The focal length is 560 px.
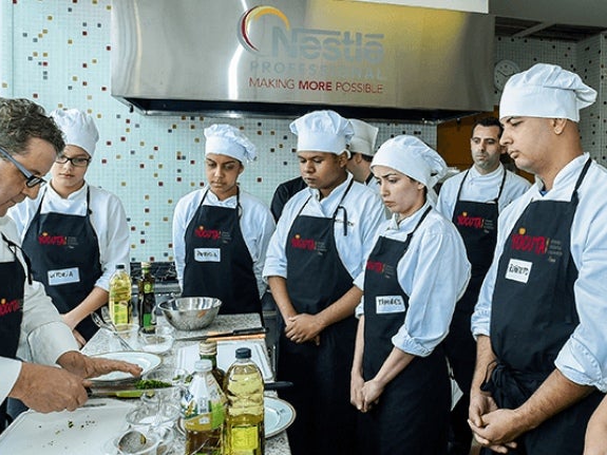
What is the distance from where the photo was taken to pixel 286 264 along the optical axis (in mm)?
2699

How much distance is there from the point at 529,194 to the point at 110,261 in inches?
75.0

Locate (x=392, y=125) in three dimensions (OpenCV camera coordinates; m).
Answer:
(0.63, -0.73, 3.96)

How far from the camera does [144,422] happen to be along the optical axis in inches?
46.8

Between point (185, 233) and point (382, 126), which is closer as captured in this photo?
point (185, 233)

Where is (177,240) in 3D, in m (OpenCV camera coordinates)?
(-0.68, 0.07, 3.08)

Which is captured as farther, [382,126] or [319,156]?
[382,126]

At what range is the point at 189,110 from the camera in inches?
143

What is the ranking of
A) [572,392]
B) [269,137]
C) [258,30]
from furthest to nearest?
[269,137] > [258,30] > [572,392]

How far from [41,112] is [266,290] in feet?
6.65

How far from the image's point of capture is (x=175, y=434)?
1.25 metres

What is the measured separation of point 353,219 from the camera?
99.3 inches

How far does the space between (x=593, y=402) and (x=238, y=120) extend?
9.49 feet

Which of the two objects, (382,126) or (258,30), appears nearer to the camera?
(258,30)

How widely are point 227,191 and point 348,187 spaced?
718 millimetres

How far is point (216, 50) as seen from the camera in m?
3.20

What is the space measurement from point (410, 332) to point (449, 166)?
3.72 m

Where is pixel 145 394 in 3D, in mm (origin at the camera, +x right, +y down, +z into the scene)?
(-366, 386, 1325)

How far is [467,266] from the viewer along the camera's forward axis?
207cm

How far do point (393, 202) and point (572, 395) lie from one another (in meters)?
0.97

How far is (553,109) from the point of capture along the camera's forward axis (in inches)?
62.3

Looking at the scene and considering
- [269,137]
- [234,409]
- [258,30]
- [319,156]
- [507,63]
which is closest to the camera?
[234,409]

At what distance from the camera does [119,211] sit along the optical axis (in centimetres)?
277
